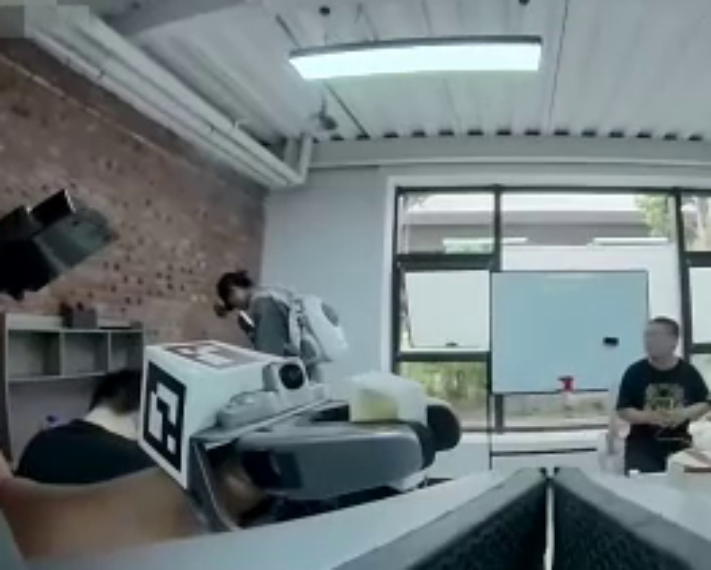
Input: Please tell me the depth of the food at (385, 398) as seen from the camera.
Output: Approx. 0.21 m
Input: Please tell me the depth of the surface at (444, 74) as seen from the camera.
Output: Approx. 2.41 m
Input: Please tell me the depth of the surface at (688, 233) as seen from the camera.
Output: Approx. 2.71 m
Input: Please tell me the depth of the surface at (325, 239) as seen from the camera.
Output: Approx. 3.67 m
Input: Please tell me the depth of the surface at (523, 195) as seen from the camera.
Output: Approx. 3.32 m
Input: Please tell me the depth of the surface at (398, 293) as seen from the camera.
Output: Approx. 3.63 m
